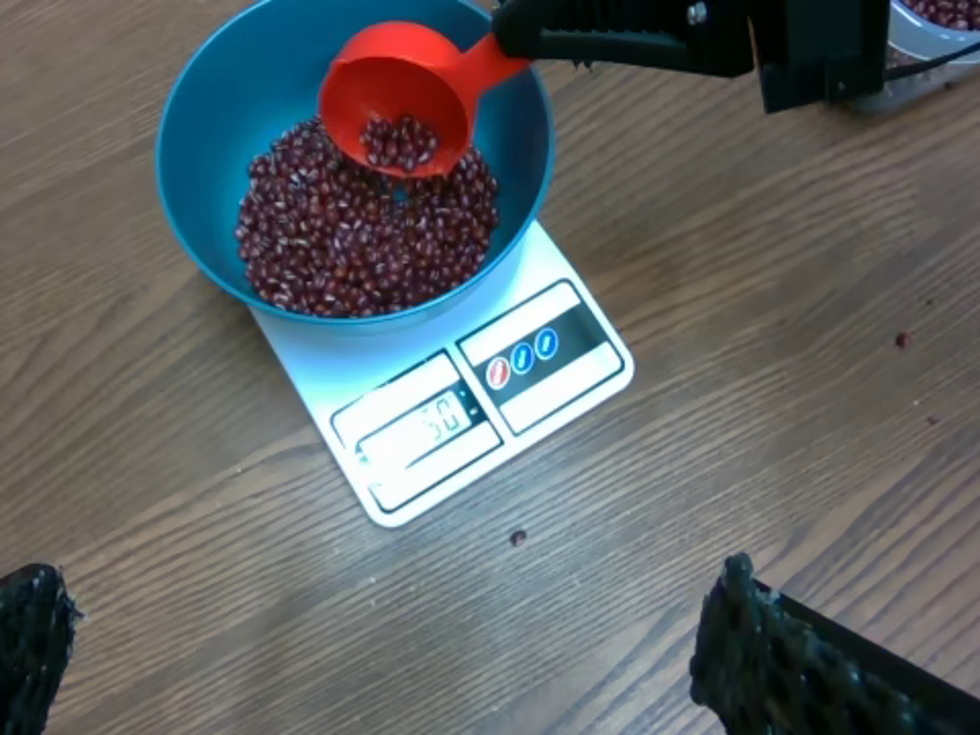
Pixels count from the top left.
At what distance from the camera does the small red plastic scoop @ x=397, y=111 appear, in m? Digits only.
0.275
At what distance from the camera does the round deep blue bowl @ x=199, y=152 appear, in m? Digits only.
0.304
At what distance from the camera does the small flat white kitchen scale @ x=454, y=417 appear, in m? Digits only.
0.325
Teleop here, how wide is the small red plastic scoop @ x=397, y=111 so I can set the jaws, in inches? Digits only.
2.3
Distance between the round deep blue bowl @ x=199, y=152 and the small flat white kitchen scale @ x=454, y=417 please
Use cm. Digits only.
17.3
